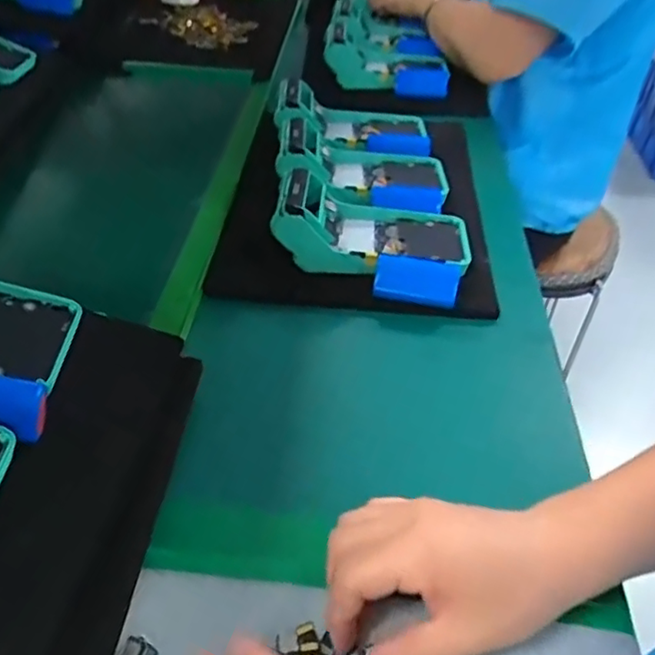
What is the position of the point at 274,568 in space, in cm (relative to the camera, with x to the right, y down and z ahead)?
(-3.0, 13.6, 34.6)

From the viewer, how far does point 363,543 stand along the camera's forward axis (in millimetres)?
304

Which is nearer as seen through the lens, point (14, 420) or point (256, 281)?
point (14, 420)

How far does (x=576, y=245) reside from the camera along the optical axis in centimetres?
107.4

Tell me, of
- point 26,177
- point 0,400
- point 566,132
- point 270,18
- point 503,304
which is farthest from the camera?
point 270,18

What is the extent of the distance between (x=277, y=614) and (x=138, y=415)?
0.490 feet

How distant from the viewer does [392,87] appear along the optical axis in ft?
2.626

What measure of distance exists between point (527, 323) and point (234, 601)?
0.974 feet

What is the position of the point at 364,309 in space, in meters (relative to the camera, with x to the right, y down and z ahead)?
(0.031, -0.015, 0.505)

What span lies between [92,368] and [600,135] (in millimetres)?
854

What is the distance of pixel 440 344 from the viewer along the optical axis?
0.494m

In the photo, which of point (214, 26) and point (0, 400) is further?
point (214, 26)

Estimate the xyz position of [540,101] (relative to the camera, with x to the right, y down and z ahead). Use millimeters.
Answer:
(291, -308, 816)

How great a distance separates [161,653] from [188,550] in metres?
0.056

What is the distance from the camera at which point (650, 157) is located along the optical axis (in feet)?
7.270

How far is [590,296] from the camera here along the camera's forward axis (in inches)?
41.78

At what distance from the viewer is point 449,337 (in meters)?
0.493

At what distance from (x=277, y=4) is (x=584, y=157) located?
561mm

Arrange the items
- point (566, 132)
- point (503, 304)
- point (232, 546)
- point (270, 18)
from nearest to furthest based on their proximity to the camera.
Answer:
point (232, 546) < point (503, 304) < point (566, 132) < point (270, 18)

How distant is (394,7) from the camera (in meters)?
0.902

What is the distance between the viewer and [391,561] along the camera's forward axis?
0.288 metres

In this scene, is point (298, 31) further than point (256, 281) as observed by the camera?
Yes

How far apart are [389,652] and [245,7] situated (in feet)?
3.379
